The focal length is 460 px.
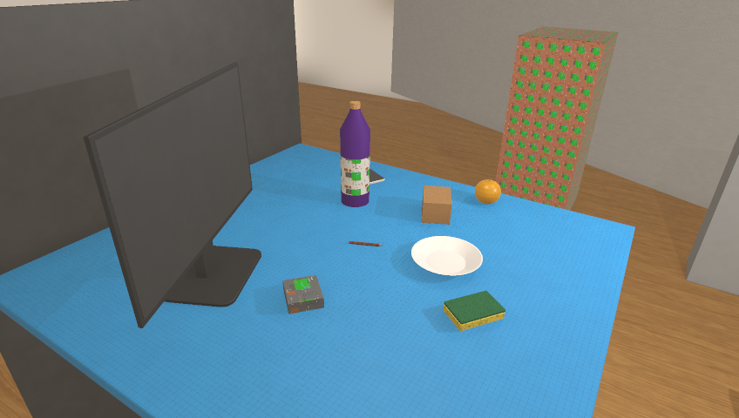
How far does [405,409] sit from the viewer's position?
30.19 inches

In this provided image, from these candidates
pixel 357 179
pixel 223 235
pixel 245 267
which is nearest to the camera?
pixel 245 267

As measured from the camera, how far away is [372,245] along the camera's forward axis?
3.959ft

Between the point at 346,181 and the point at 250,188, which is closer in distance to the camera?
the point at 250,188

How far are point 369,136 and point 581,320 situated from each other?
2.372ft

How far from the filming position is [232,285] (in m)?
1.039

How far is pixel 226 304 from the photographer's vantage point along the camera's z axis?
3.229 ft

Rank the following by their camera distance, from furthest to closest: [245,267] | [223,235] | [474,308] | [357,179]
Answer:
[357,179] > [223,235] > [245,267] > [474,308]

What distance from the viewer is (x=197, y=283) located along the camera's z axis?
1.043 metres

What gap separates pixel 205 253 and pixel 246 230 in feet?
0.772

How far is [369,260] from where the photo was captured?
115.0cm

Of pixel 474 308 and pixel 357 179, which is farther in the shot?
pixel 357 179

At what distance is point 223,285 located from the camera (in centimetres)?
103.9

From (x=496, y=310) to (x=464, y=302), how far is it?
6.5cm

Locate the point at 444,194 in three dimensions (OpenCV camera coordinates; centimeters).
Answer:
(21.9, -4.2, 133.8)

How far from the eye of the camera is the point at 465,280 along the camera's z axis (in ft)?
3.553

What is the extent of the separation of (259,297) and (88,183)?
0.580m

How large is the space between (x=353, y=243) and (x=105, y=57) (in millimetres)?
778

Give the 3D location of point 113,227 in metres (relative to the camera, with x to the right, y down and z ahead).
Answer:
(-0.391, 0.029, 0.703)

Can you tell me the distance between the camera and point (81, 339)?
89.8cm

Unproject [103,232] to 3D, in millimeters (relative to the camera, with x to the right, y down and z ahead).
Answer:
(-722, 65, 1248)

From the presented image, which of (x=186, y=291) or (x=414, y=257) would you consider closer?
(x=186, y=291)

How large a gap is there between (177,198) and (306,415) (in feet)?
1.524
